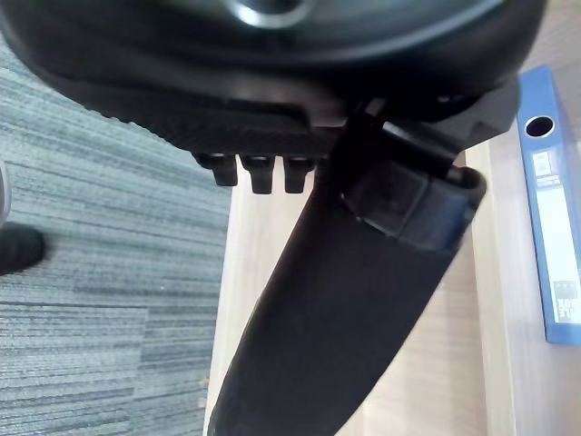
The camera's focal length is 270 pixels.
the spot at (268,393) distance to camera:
6.0cm
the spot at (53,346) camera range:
37.3cm
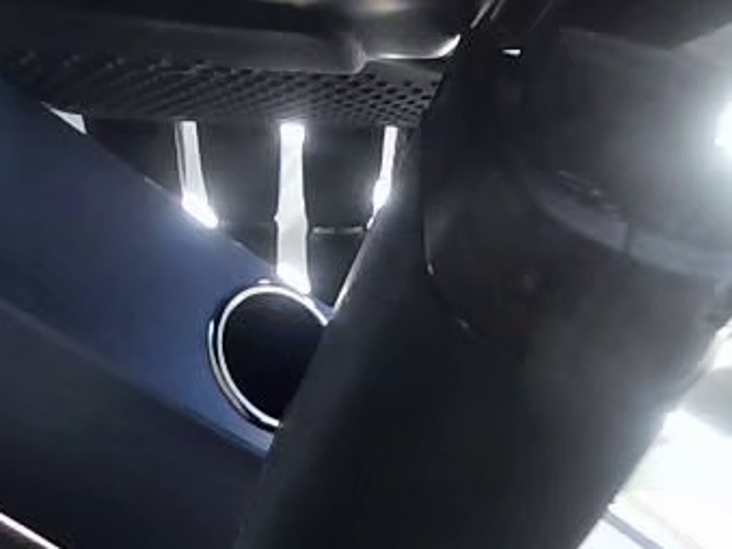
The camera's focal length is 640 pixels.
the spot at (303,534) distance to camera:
5.6cm
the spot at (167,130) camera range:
11.0cm
